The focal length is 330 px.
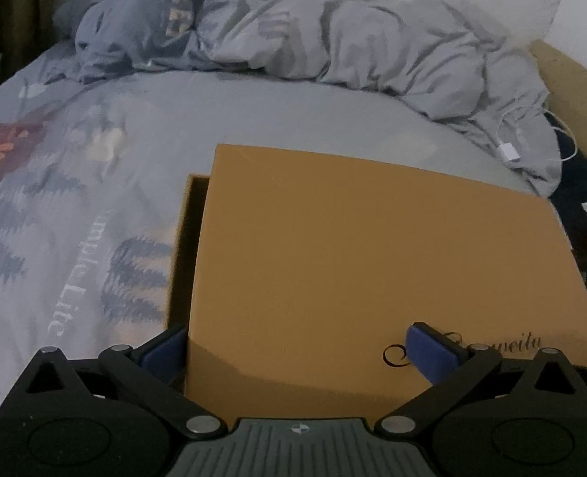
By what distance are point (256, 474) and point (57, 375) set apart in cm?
6.5

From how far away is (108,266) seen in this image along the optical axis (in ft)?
1.001

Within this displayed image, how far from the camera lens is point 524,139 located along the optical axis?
28.68 inches

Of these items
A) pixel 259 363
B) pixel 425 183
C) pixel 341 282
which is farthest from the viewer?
pixel 425 183

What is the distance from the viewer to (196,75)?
25.29 inches

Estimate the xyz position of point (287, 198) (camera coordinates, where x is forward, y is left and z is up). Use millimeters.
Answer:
(168, 3, 20)

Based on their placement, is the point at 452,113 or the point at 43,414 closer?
the point at 43,414

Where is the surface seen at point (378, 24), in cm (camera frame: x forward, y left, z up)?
(71.4, -21.8, 56.6)

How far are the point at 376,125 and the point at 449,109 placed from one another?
24.6cm

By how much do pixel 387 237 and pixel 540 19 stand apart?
1.561m

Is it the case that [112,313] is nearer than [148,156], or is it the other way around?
[112,313]

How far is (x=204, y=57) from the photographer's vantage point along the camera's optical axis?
642 millimetres

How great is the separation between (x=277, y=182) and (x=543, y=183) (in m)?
0.820

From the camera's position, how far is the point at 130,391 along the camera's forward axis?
6.8cm

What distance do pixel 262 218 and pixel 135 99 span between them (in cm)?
54.0

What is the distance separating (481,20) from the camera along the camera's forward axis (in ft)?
2.569

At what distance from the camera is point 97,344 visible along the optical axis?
25.1 centimetres

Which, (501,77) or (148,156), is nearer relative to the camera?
(148,156)

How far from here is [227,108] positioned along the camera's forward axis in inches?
22.18

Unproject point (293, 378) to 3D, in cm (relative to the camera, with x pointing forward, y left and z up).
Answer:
(12.1, 0.0, -5.5)

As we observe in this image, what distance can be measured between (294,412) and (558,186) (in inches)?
36.49

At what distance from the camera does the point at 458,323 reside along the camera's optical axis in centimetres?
14.6

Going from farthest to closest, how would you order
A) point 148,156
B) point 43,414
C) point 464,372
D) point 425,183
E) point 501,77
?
1. point 501,77
2. point 148,156
3. point 425,183
4. point 464,372
5. point 43,414
